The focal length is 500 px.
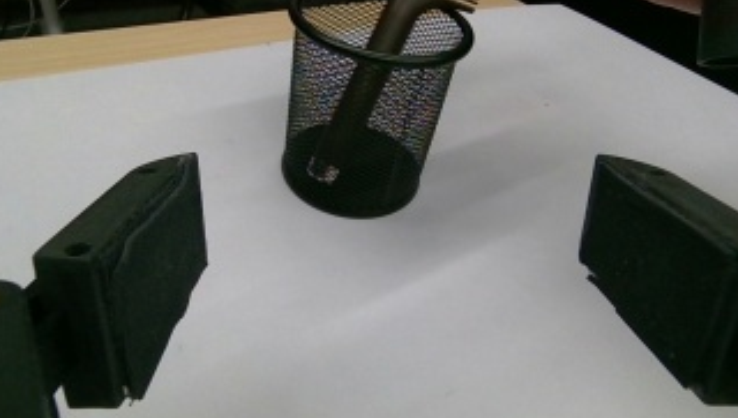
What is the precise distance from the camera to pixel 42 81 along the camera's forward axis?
313 mm

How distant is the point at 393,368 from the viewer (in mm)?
215

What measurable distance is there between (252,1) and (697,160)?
0.85m

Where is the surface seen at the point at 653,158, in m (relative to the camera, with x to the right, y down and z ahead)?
(0.214, -0.039, 0.377)

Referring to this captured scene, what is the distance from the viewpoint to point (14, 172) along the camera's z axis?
0.838 ft

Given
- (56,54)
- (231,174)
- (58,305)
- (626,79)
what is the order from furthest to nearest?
(626,79) → (56,54) → (231,174) → (58,305)

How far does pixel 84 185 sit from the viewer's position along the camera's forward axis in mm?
257

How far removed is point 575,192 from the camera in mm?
327

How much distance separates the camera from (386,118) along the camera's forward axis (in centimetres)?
23.2

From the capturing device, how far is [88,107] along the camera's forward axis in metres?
0.30

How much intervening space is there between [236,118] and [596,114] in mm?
288

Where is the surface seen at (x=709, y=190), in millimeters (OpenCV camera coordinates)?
(242, -13, 357)

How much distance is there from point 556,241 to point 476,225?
0.05 metres

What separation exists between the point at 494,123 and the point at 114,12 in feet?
5.86

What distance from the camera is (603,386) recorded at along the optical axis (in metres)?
0.23

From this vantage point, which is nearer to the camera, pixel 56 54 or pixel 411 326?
pixel 411 326

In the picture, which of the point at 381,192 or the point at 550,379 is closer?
the point at 550,379
